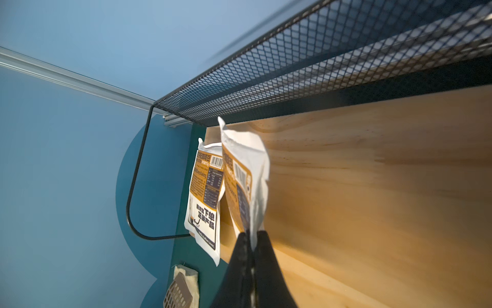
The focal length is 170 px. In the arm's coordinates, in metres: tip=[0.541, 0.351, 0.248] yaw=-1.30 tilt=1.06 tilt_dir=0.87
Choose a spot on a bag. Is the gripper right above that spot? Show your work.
Bag: at (202, 218)
Going straight down, the gripper lands at: (303, 237)
Gap right in the picture ≈ -0.112 m
Gap up in the picture ≈ 0.010 m
Picture right, in the arm's axes = (cos(yaw), sin(yaw)) = (cos(-1.30), sin(-1.30)) = (0.267, -0.964)
Picture up, in the arm's axes = (-sin(yaw), cos(yaw)) = (0.964, 0.267)
Move = gap right × picture right + gap up × picture up = -0.112 × (0.267, -0.964) + 0.010 × (0.964, 0.267) = (-0.020, 0.111) m
New position = tip + move = (0.541, 0.351) + (-0.020, 0.111) = (0.521, 0.462) m
Distance to move = √((-0.020)² + 0.111²) = 0.113 m
Lined up (within 0.02 m)? 0.113 ≥ 0.02, so no
